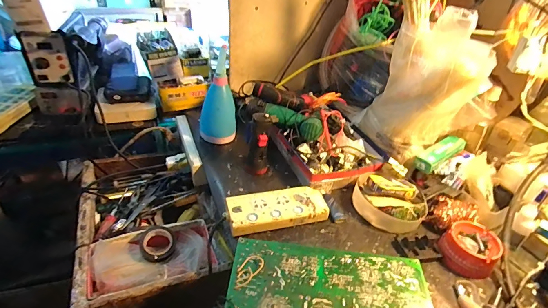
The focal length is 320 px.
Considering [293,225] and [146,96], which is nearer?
[293,225]

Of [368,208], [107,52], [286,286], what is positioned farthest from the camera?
[107,52]

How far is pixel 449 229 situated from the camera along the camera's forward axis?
56.0cm

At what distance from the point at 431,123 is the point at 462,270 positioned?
0.278 m

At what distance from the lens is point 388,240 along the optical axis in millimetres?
576

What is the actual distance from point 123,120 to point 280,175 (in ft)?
1.381

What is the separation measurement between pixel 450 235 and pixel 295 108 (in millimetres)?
398

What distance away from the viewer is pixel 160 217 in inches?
28.66

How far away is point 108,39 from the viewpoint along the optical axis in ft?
2.815

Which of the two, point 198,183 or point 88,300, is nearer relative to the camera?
point 88,300

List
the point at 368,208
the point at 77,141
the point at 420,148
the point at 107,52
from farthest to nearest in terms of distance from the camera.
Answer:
the point at 107,52 → the point at 77,141 → the point at 420,148 → the point at 368,208

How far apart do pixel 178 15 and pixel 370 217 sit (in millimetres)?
2528

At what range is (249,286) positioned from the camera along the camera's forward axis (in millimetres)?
442

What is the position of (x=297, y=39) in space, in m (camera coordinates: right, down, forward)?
(0.063, -0.304, 0.862)

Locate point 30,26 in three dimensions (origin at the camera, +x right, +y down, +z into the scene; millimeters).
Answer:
(-480, -251, 640)

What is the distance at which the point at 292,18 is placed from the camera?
0.820 meters

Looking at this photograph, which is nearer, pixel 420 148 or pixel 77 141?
pixel 420 148

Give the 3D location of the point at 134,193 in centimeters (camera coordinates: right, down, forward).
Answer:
(-32.3, 9.1, 75.2)

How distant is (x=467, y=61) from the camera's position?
1.796ft

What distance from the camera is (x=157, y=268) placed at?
1.907ft

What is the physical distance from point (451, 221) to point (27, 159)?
95.1 centimetres

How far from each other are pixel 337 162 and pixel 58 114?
2.245 ft

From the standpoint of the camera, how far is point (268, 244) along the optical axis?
499 mm
